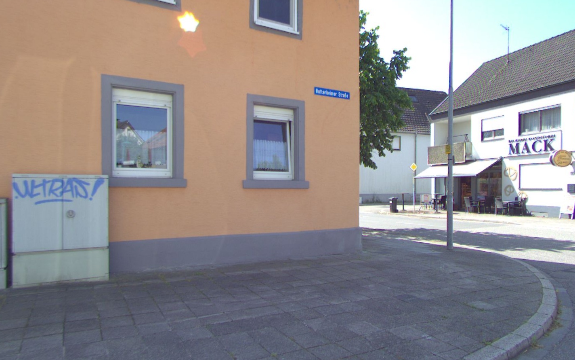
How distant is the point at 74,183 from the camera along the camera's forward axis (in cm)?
551

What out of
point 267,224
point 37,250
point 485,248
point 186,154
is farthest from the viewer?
point 485,248

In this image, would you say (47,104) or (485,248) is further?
(485,248)

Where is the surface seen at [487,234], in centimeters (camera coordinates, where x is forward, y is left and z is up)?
(1369, -688, -178)

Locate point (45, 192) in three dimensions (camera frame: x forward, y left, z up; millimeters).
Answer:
(5343, 3217, -158)

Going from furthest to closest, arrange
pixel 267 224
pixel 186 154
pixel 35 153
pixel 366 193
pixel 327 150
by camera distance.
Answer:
pixel 366 193 → pixel 327 150 → pixel 267 224 → pixel 186 154 → pixel 35 153

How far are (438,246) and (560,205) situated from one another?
46.9 ft

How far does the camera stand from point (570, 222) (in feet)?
55.8

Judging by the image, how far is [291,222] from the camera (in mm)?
7732

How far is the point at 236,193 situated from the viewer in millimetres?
7195

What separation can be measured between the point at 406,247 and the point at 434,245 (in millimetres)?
1113

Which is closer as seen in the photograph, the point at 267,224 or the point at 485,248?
the point at 267,224

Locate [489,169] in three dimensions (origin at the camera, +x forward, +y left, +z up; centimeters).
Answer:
(2402, -1213, 59)

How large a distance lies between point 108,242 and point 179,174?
155cm

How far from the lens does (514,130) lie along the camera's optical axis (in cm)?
2225

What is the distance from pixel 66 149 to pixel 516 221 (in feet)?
60.6

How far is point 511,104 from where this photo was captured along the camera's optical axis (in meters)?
22.5

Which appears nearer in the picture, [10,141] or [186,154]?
[10,141]

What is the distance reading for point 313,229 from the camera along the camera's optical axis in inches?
313

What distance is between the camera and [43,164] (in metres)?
5.73

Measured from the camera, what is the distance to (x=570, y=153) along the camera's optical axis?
61.9 feet

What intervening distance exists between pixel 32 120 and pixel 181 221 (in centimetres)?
254

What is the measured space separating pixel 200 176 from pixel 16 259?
112 inches
